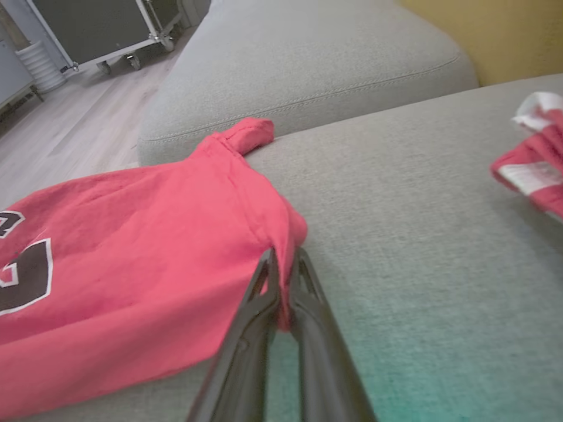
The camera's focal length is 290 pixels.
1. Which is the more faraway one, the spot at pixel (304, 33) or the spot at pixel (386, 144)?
The spot at pixel (304, 33).
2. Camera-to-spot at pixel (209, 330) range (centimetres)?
11.7 cm.
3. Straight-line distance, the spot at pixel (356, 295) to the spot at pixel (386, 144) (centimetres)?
14.1 cm.
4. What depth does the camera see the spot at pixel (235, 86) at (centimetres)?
46.7 cm.
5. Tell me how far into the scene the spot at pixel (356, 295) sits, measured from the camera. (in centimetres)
13.7 cm.
